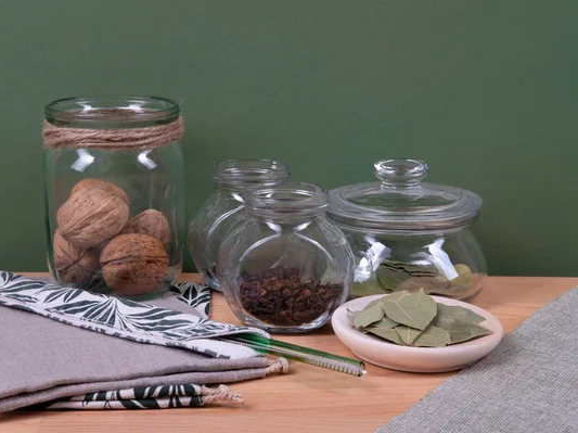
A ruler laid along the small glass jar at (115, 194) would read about 11.6 cm.
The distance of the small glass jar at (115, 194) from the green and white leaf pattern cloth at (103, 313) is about 7.9 cm.
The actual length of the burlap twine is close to 8.1 cm.
